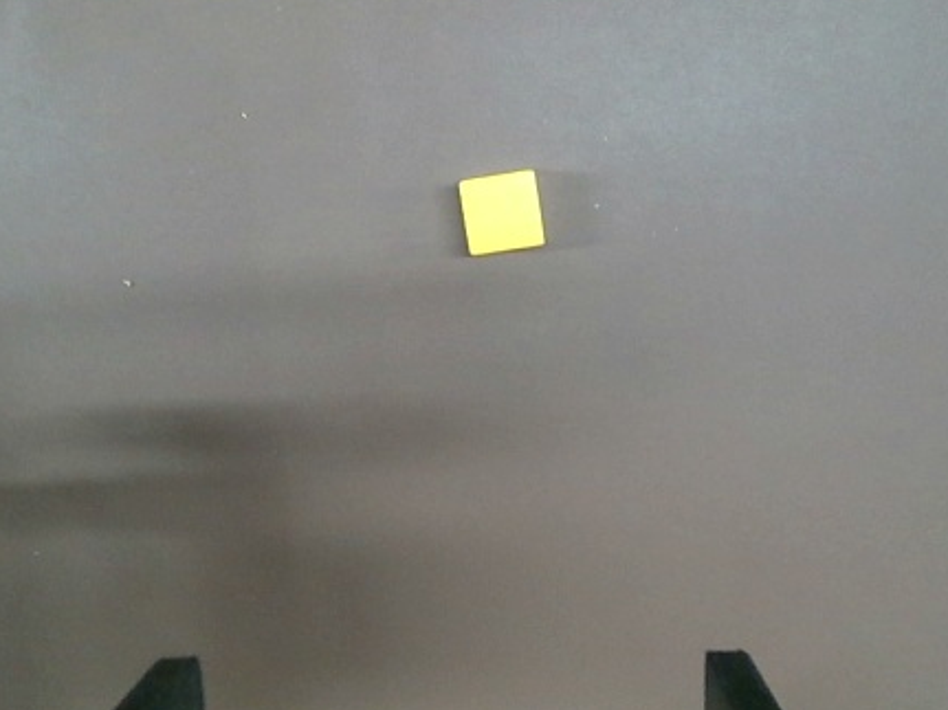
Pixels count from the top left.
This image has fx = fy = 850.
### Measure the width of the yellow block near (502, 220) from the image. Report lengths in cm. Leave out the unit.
5

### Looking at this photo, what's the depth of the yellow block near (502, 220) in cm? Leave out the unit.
56

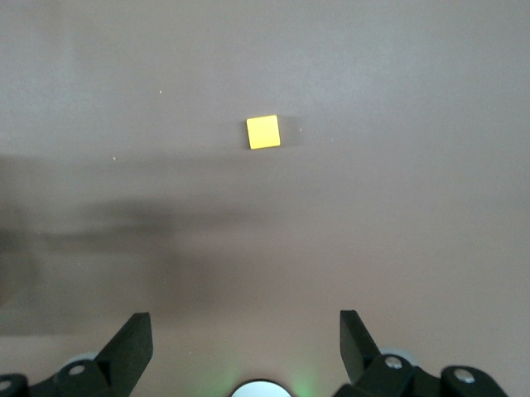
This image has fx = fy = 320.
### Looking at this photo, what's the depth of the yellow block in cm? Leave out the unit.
53

